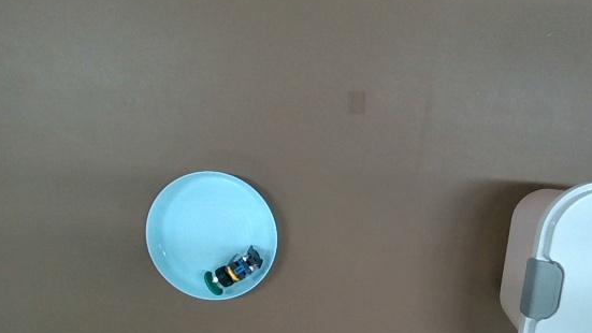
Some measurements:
Tell me how far into the scene the light blue plate sits, measured from the camera.
1: 84 cm
2: 42 cm
3: 59 cm
3
For my lab report, what is the width of the light blue plate?
1: 12 cm
2: 28 cm
3: 8 cm
4: 18 cm
4
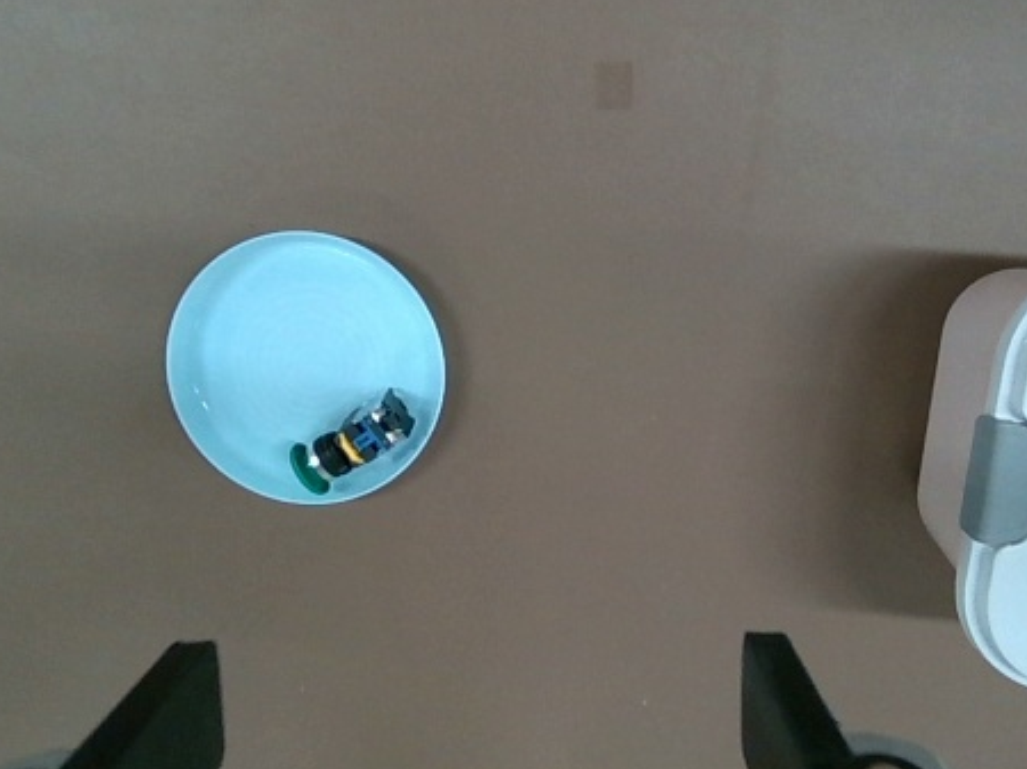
Tell me how far into the scene the light blue plate sits, measured from the camera.
1: 39 cm
2: 17 cm
3: 59 cm
4: 25 cm
3
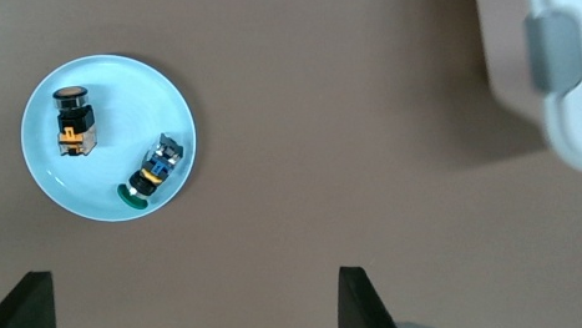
Tell me how far into the scene the light blue plate sits, measured from the camera.
1: 52 cm
2: 29 cm
1
